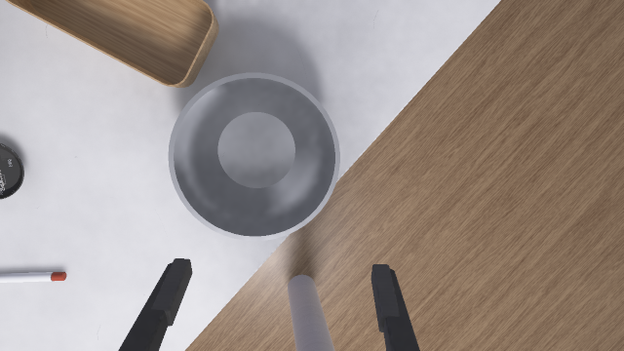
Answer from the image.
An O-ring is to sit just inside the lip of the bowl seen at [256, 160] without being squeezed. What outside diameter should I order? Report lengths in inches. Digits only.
5.6
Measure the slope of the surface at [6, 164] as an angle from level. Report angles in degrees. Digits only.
0
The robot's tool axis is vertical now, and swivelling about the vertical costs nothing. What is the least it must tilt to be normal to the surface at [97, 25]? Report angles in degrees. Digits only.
0
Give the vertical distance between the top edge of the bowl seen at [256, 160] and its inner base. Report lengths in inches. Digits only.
2.6
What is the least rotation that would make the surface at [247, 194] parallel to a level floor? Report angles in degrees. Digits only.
40
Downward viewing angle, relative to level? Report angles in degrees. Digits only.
77
